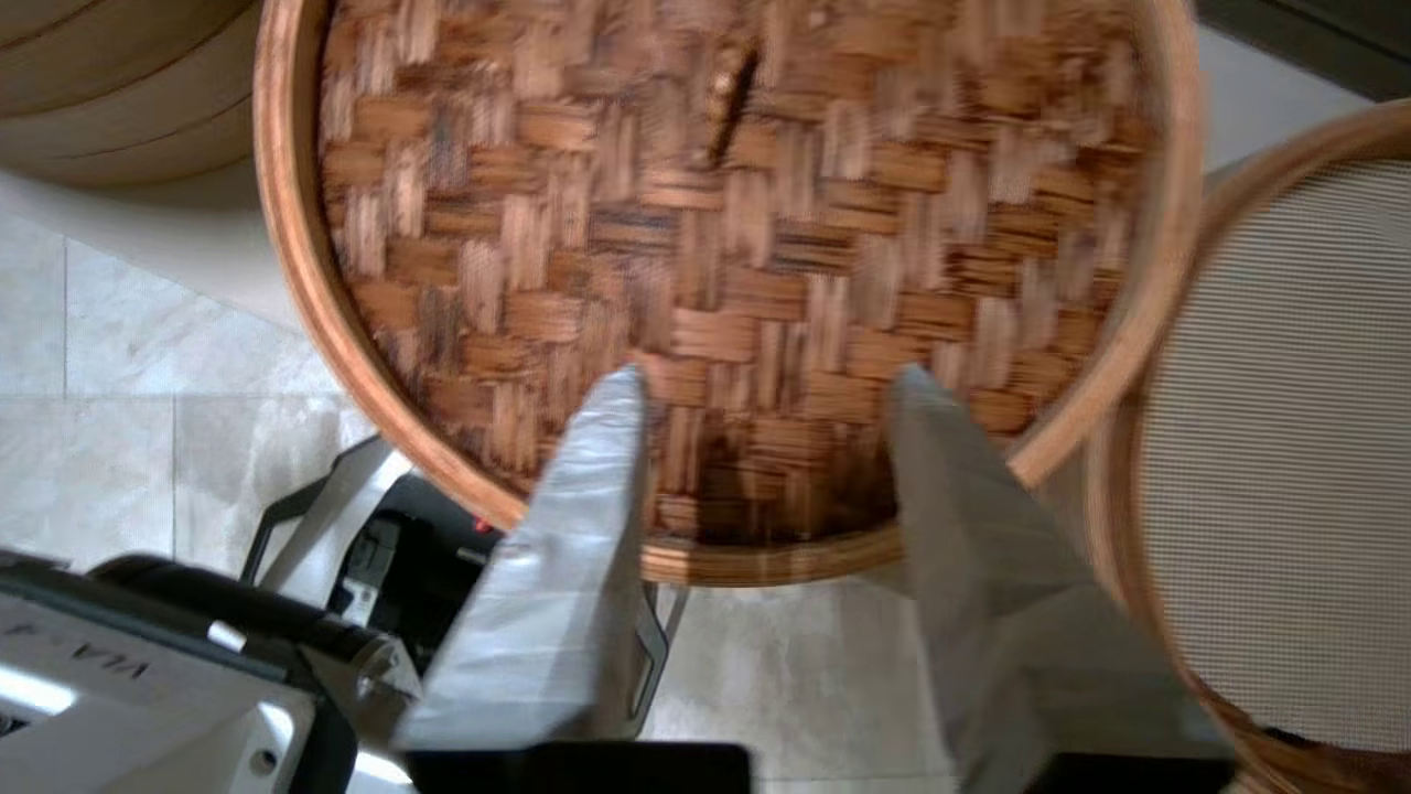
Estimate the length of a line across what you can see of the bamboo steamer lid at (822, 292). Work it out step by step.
True size ~ 25.6 cm
Edge pixels: (294, 292), (1177, 292)
Size in pixels = 1177 - 294 = 883 px
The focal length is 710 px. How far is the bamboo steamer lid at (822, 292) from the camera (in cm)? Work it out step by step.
Distance = focal length * true size / size in pixels = 710 * 25.6 / 883 = 20.6 cm
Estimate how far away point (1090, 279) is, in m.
0.211
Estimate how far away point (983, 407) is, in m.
0.210
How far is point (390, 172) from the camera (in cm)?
21.2
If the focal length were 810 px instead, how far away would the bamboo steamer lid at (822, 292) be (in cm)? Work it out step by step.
Distance = focal length * true size / size in pixels = 810 * 25.6 / 883 = 23.5 cm
